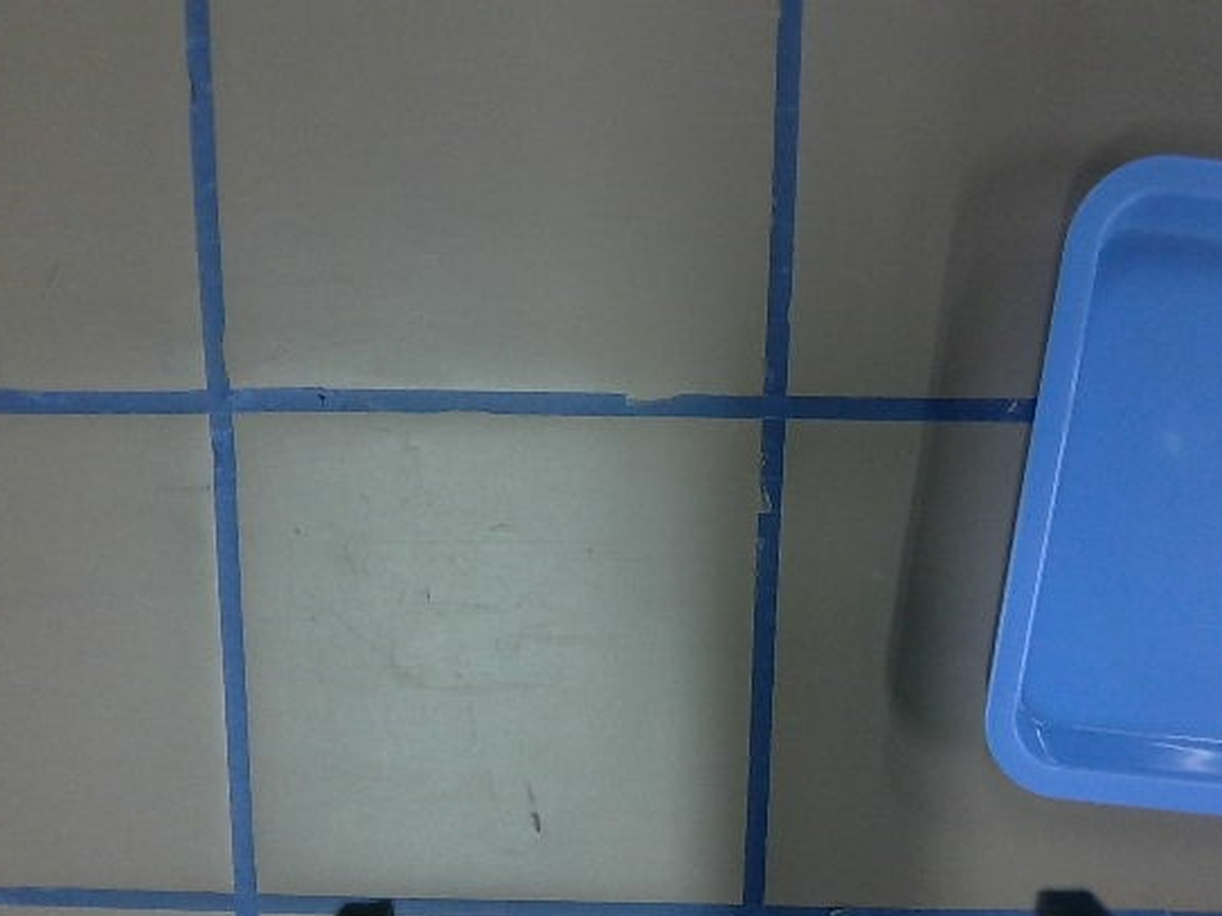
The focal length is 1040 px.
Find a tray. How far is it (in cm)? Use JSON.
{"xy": [1162, 451], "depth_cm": 44.9}
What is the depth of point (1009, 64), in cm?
42.2
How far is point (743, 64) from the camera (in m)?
0.424
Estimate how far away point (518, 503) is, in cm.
46.0
